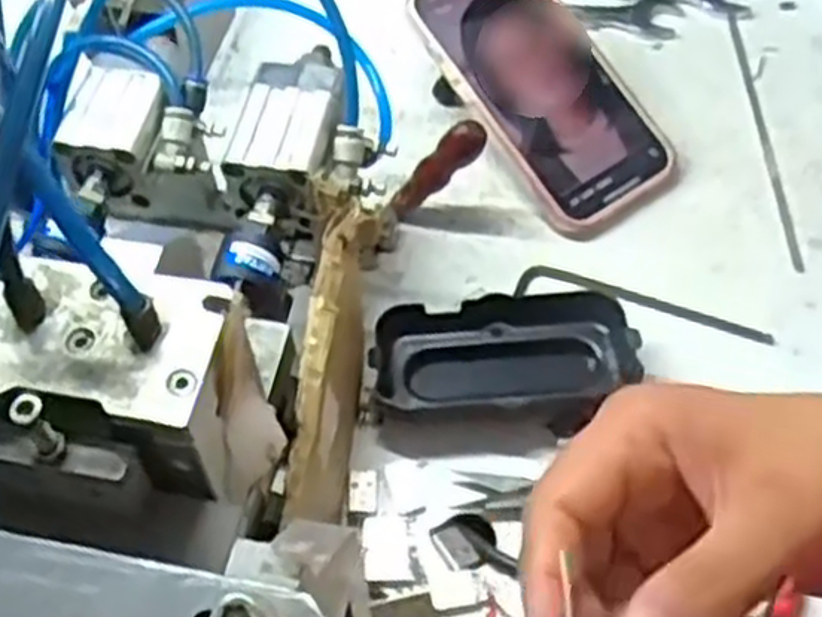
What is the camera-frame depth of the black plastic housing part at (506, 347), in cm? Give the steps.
Edges: (369, 361), (638, 347)
True size across the line of sight ~ 11.8 cm
Apparent size = sqrt((638 - 369)**2 + (361 - 347)**2) = 269 px
Focal length ~ 1030 px
Depth = focal length * true size / apparent size = 1030 * 11.8 / 269 = 45.2 cm
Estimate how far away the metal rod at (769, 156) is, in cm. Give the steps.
Edges: (728, 5), (800, 274)
True size across the line of sight ~ 14.6 cm
Apparent size = sqrt((800 - 728)**2 + (274 - 5)**2) = 278 px
Depth = focal length * true size / apparent size = 1030 * 14.6 / 278 = 54.1 cm
